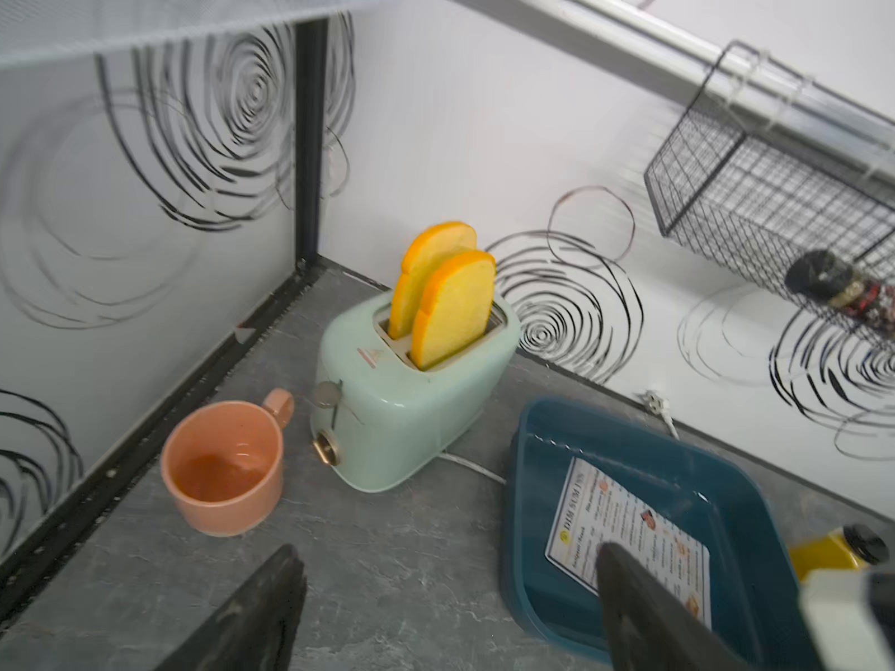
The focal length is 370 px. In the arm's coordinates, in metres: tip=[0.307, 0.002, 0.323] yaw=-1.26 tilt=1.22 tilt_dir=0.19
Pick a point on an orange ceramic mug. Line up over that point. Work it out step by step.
Orange ceramic mug: pixel (224, 464)
Where the gripper would land: (326, 656)
Error right in the picture ≈ -0.129 m
Error up in the picture ≈ 0.138 m
Picture right, in the arm's axes = (cos(yaw), sin(yaw)) = (cos(-1.26), sin(-1.26)) = (0.306, -0.952)
Picture up, in the arm's axes = (-sin(yaw), cos(yaw)) = (0.952, 0.306)
Move = error right × picture right + error up × picture up = -0.129 × (0.306, -0.952) + 0.138 × (0.952, 0.306) = (0.092, 0.165) m
Goal = tip + move = (0.307, 0.002) + (0.092, 0.165) = (0.399, 0.167) m
Distance to move = √(0.092² + 0.165²) = 0.189 m
Lined up already (within 0.02 m)? 0.189 ≥ 0.02, so no
